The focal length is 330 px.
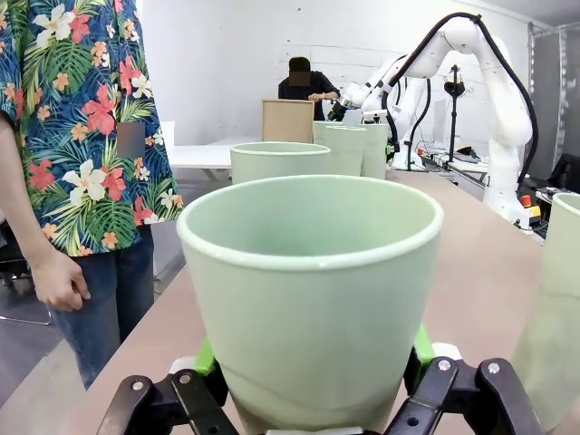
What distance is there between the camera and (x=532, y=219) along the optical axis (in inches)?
38.12

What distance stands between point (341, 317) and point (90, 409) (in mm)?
225

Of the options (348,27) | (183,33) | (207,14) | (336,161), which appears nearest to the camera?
(336,161)

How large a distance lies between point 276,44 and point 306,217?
3.732 m

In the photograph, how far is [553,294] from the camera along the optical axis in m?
0.136

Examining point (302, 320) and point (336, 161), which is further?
point (336, 161)

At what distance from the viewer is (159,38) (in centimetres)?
177.9

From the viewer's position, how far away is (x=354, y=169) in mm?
685

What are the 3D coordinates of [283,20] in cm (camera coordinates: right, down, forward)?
(-9.7, -226.9, 318.4)

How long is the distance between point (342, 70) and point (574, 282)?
12.401 feet

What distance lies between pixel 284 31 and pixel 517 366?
380.9 cm

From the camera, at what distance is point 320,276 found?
6.5 centimetres

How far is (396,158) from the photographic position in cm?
211.6

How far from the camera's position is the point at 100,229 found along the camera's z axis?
51.4cm

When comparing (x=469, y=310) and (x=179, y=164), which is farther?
(x=179, y=164)

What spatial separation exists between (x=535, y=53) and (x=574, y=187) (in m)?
2.296

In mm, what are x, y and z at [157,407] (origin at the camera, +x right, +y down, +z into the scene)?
(-42, 57, 85)

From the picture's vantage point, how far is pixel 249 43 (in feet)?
10.687

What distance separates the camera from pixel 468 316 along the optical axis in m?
0.306

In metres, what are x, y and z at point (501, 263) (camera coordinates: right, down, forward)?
(0.316, 0.059, 0.425)

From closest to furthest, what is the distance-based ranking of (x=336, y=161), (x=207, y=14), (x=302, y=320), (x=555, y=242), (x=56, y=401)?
(x=302, y=320), (x=555, y=242), (x=336, y=161), (x=56, y=401), (x=207, y=14)

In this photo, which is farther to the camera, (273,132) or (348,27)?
(348,27)

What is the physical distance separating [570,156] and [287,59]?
124.45 inches
